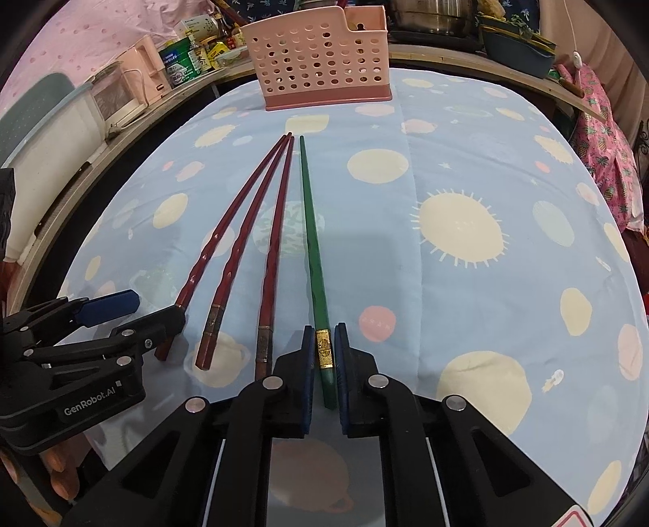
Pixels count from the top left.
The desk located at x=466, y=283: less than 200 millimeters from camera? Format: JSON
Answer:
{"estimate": true}
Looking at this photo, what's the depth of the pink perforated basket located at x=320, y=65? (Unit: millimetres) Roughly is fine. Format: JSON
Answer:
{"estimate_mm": 244}
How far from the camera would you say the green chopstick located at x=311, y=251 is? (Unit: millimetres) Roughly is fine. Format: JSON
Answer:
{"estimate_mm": 155}
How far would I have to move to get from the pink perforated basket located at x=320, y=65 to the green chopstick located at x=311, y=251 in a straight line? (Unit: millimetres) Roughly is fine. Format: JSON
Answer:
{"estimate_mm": 270}
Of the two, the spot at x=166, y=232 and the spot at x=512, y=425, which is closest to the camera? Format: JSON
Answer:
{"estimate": "spot at x=512, y=425"}
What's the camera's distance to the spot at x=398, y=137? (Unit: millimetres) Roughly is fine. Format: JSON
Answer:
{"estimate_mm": 213}
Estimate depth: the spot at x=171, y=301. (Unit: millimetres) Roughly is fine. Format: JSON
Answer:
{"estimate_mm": 156}
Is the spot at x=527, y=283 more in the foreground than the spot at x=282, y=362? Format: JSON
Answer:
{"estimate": false}
